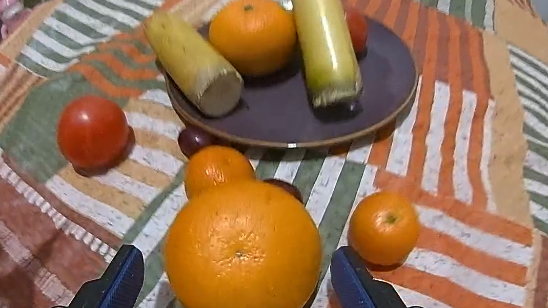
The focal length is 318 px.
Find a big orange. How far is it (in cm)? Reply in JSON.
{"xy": [242, 257], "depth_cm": 10.6}
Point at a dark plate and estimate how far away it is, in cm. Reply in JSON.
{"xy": [389, 80], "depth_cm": 20.5}
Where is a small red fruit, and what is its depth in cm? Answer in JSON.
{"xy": [358, 31], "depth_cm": 21.5}
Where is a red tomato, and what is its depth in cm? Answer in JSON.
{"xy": [92, 132], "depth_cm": 17.9}
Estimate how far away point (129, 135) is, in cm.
21.5
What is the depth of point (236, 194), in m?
0.121
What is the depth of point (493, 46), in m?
0.232
